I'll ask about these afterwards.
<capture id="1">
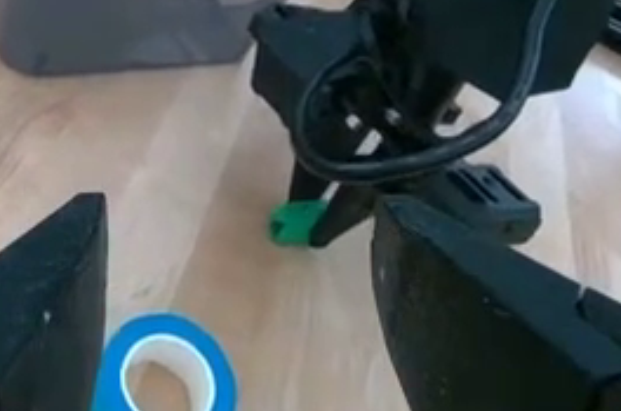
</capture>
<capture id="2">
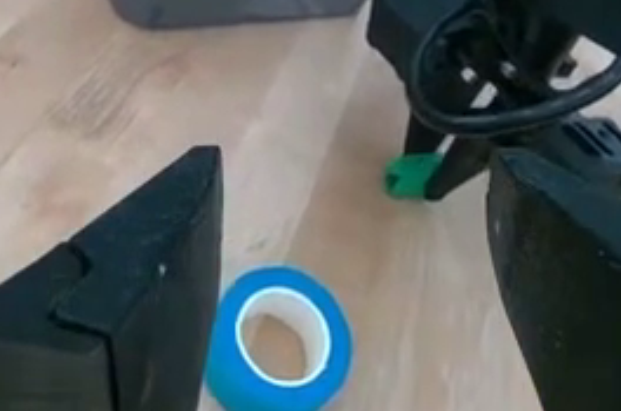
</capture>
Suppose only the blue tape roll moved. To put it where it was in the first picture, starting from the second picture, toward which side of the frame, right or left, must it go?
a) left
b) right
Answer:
a
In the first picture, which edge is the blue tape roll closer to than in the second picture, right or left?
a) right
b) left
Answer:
b
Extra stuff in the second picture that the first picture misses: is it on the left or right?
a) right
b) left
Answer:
b
